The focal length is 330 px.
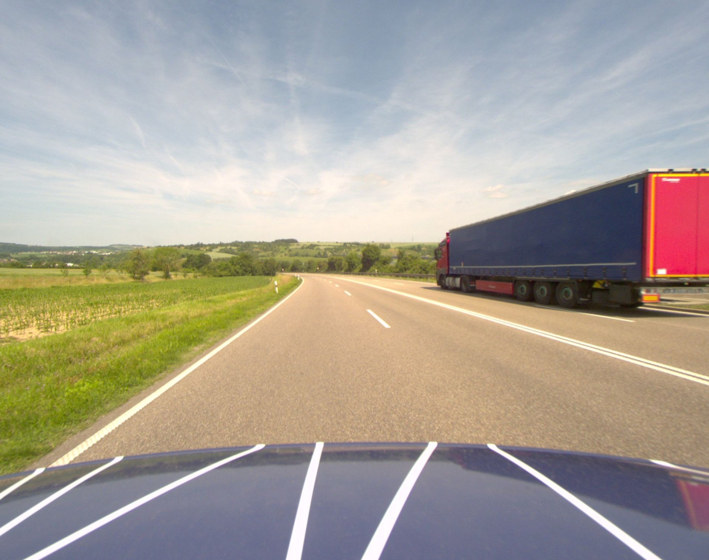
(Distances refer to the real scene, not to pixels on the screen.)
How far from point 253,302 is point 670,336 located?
15313 mm

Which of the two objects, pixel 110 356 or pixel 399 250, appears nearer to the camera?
pixel 110 356

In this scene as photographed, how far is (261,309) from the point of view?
47.4ft

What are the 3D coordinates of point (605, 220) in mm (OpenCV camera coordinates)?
(7439, -1810, 10946)

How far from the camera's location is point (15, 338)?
32.9ft

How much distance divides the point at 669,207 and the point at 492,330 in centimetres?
518

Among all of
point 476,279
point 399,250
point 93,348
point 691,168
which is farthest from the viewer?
point 399,250

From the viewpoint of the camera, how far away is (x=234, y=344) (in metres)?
7.73

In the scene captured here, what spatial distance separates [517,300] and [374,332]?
10564 mm

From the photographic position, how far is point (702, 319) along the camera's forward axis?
10819 millimetres

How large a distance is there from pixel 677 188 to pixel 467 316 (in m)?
5.94

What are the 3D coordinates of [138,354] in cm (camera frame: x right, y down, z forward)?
(-455, 156, 655)

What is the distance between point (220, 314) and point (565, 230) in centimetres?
1286

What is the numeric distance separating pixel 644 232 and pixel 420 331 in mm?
6493

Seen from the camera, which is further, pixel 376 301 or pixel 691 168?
pixel 376 301

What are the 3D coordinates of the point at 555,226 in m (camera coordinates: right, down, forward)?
(7.23, -1.96, 13.12)

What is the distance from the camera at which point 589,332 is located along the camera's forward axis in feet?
28.7

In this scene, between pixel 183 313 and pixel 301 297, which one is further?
pixel 301 297

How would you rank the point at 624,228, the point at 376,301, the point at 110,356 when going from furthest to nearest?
the point at 376,301 > the point at 624,228 > the point at 110,356

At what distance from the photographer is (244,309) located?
542 inches

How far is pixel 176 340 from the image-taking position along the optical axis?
7.61m

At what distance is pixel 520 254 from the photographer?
15291 mm

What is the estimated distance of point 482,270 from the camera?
735 inches
